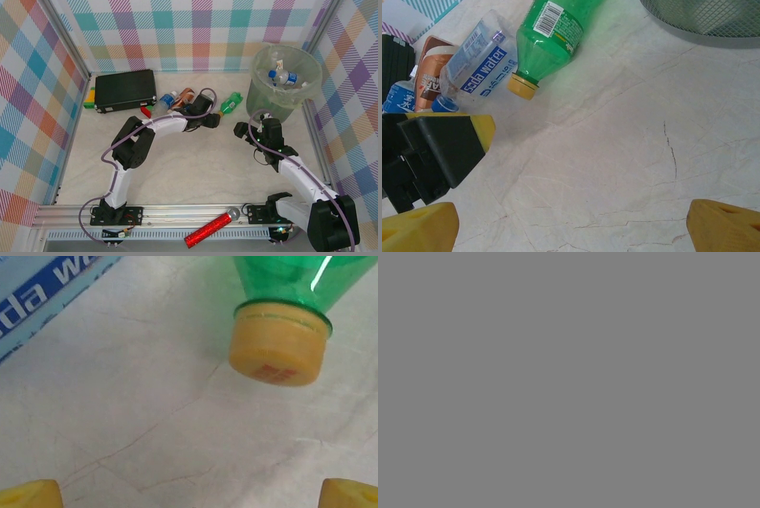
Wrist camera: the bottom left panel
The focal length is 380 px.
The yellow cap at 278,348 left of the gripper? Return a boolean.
False
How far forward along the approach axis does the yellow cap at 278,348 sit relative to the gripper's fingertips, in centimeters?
About 3.3 cm
